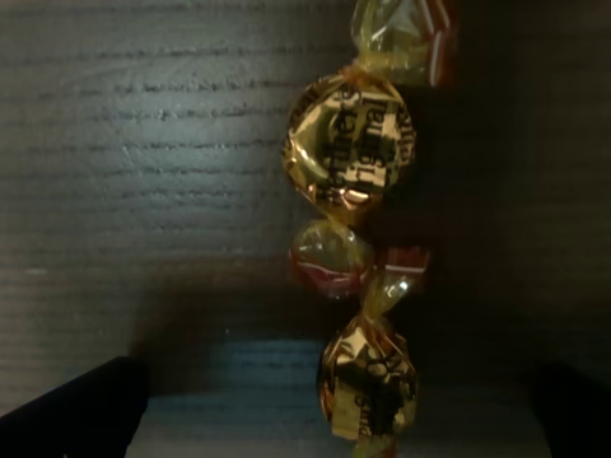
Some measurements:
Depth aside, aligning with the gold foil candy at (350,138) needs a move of 1mm to the right and 56mm up.
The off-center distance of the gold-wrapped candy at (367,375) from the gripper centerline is 4mm to the right.
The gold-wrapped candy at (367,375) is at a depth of 80mm.
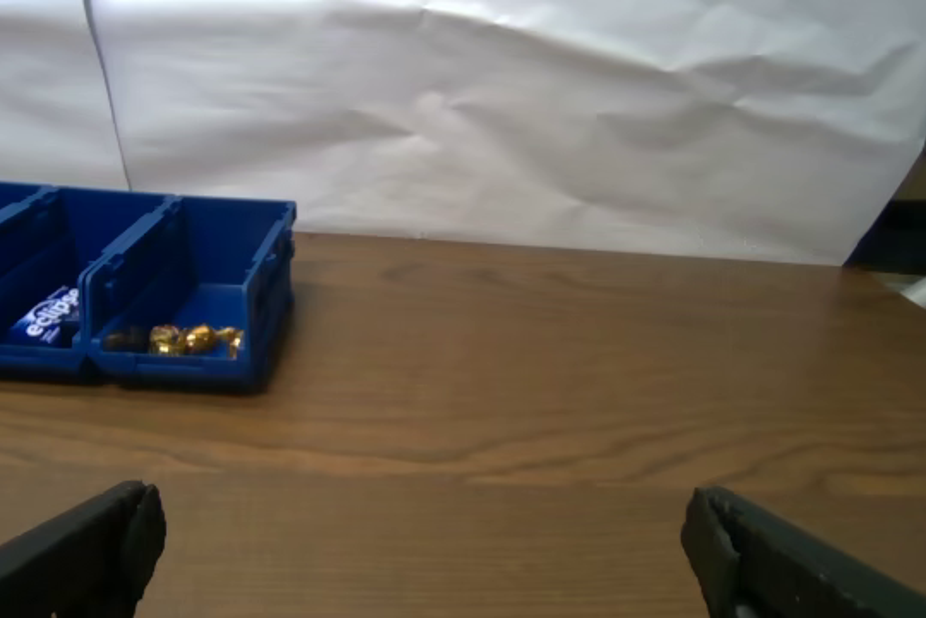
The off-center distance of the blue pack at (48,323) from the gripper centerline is 265mm to the left.
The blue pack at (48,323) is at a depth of 382mm.
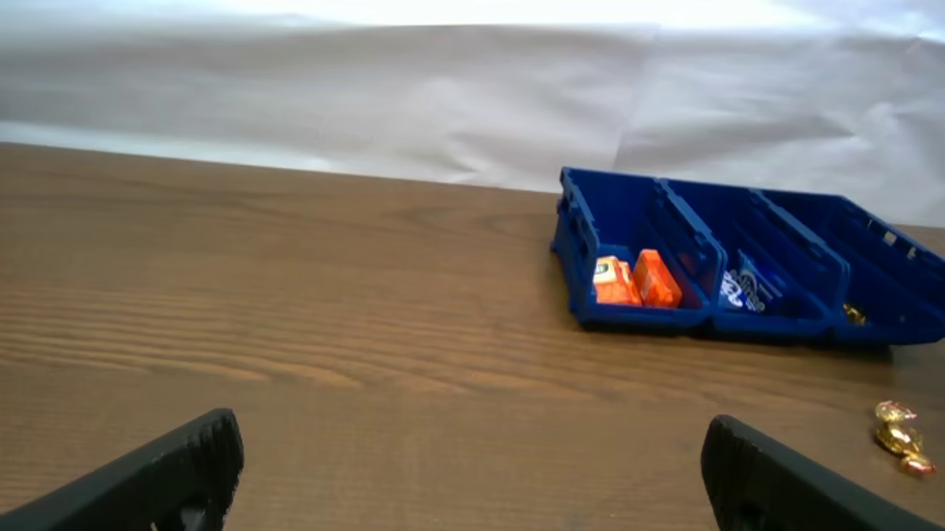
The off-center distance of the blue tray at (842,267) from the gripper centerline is 276mm to the right.
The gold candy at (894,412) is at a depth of 332mm.
